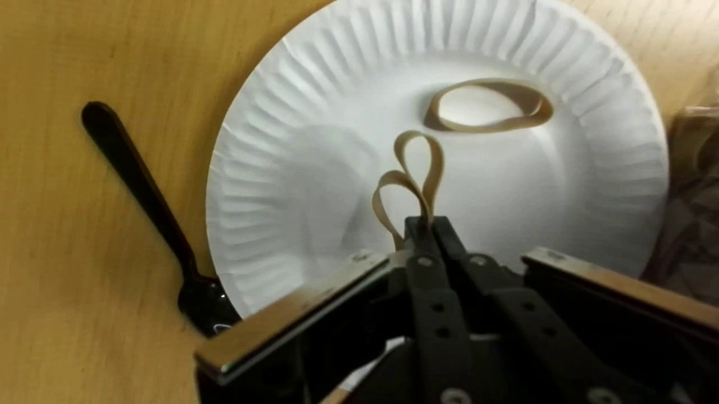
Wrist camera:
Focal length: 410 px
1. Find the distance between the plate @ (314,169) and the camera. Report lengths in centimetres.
21.0 cm
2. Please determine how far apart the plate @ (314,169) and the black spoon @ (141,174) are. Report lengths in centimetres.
8.7 cm
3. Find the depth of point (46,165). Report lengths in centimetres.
20.9 cm
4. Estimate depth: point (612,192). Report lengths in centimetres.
20.7 cm
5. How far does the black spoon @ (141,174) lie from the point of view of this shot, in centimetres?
20.7 cm
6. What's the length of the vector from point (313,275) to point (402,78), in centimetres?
11.5 cm
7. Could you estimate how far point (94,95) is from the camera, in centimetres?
19.8 cm
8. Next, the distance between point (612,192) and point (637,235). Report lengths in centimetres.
2.7 cm
